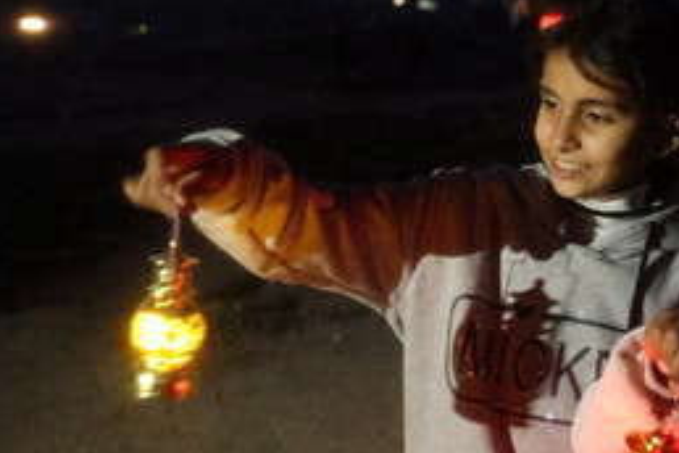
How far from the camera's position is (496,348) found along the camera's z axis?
6.29ft

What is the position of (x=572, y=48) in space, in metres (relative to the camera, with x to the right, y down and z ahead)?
(0.45, -0.35, 1.85)

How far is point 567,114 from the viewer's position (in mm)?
1864

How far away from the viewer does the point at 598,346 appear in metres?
1.84

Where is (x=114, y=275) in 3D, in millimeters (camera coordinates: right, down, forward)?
(-1784, 383, 8496)

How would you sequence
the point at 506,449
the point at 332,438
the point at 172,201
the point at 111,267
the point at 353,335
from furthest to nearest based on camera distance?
the point at 111,267, the point at 353,335, the point at 332,438, the point at 506,449, the point at 172,201

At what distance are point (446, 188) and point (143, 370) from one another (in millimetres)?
666

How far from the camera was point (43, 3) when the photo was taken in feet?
134

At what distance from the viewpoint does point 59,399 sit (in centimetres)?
597

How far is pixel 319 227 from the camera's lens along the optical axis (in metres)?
1.86

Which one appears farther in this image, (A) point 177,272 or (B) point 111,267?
(B) point 111,267

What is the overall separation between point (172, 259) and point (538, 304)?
711 mm

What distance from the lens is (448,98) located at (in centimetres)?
2356

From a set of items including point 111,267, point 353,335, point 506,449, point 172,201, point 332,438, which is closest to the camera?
point 172,201

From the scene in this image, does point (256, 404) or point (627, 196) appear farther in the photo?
point (256, 404)

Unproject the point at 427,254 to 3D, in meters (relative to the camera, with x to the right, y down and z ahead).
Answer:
(0.18, 0.06, 2.00)

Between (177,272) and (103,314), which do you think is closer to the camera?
(177,272)

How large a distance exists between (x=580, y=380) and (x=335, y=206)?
22.5 inches

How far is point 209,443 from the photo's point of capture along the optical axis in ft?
17.2

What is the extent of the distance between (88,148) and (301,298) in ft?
31.4

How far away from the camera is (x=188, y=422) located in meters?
5.46

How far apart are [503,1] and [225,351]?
51932 millimetres

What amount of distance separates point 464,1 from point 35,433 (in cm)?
4287
